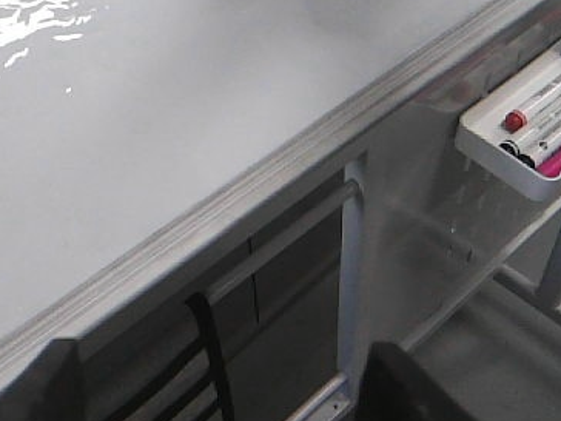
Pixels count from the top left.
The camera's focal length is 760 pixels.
Q1. What's the depth of the surface at column 162, row 249 in this frame? Give it in cm. Leave out the unit.
A1. 33.9

Q2. Tell me how far into the scene the surface at column 538, row 54 sits, measured from the camera. Give it in cm. Leave out the unit.
A2. 63.3

Q3. What's the depth of the surface at column 0, row 128 in this frame? Give it in cm. Leave out the unit.
A3. 29.5

Q4. depth of the surface at column 270, row 34
Give it in cm. Leave out the unit.
A4. 36.2

